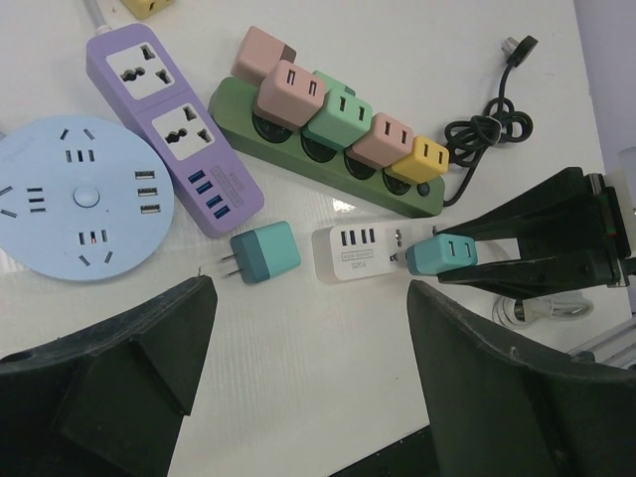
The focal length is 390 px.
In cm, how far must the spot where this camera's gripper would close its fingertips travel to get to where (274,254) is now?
16.6

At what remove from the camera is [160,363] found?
0.101 m

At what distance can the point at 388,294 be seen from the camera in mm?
398

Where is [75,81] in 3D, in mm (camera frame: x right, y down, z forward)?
(-178, -115, 276)

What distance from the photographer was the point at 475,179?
48.7 centimetres

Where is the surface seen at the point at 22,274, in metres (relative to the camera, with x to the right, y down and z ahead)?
(-0.195, 0.021, 0.250)

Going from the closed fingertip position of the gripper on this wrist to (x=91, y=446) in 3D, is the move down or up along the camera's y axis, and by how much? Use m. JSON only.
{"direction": "down", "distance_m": 0.022}

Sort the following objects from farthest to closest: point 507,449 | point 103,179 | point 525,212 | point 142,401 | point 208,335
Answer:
point 525,212, point 103,179, point 208,335, point 142,401, point 507,449

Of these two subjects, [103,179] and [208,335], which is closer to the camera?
[208,335]

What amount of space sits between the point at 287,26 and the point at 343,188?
0.165 meters

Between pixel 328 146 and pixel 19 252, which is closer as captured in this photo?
pixel 19 252

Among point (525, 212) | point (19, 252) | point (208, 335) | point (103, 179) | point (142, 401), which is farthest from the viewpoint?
point (525, 212)

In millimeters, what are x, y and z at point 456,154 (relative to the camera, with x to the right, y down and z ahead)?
(157, -103, 454)

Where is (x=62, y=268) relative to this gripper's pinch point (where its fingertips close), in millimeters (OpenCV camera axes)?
(-156, 0, 88)

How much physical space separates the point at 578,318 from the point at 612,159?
1.080 ft

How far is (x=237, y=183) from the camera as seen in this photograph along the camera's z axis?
298 mm

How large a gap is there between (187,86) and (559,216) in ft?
0.977

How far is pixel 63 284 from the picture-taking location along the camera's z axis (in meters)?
0.260

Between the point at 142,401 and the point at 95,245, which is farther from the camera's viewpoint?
the point at 95,245

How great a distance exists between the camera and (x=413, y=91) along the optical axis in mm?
449

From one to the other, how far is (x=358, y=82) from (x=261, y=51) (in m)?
0.122

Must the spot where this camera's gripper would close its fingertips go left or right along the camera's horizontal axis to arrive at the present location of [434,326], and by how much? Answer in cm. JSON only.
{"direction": "right", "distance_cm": 3.6}

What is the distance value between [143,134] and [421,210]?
0.263 meters

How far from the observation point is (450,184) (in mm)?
461

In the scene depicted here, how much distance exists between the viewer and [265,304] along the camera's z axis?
1.086 feet

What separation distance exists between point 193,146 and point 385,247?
7.40 inches

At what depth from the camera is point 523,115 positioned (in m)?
0.511
